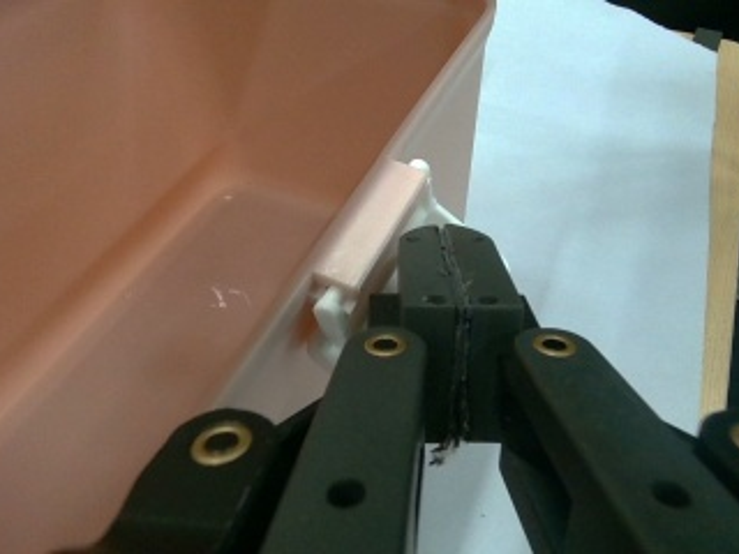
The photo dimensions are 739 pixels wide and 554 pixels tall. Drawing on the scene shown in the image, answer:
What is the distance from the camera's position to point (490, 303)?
0.274 feet

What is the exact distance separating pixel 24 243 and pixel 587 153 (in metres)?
0.286

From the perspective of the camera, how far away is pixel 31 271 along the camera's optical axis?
0.706ft

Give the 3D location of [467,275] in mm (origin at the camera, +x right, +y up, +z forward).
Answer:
(18, 0, 90)

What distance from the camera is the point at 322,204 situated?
0.276 metres

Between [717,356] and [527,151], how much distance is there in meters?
0.152

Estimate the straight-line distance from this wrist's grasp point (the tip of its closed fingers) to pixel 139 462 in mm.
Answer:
158

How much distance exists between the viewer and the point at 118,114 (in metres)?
0.230

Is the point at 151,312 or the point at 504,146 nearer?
the point at 151,312

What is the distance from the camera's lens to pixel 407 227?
95mm

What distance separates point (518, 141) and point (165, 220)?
0.680ft

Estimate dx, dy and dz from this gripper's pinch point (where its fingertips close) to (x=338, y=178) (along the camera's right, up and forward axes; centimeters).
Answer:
(-2.9, 4.6, 15.5)

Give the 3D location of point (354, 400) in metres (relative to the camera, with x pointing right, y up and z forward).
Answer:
(-0.002, -0.016, 0.065)

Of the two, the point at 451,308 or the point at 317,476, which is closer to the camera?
the point at 317,476

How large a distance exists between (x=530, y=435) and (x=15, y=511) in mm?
206

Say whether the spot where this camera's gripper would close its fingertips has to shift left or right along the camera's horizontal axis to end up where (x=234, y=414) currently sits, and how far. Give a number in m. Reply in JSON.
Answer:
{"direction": "left", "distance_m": 0.030}

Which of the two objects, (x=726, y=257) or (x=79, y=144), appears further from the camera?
(x=726, y=257)

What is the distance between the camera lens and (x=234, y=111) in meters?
0.260

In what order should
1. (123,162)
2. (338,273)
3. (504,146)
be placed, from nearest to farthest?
(338,273), (123,162), (504,146)

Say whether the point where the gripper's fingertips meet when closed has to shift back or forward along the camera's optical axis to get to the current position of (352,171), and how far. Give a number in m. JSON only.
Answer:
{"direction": "forward", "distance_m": 0.149}

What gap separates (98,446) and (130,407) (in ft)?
0.059

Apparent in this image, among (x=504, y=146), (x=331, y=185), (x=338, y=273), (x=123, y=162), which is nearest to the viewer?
(x=338, y=273)

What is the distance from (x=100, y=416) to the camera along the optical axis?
0.702 ft

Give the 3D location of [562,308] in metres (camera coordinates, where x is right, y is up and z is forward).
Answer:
(0.090, -0.015, 0.227)

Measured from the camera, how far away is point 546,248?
9.82 inches

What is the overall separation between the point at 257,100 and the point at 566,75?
222 mm

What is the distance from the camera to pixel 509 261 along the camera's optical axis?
24.6 centimetres
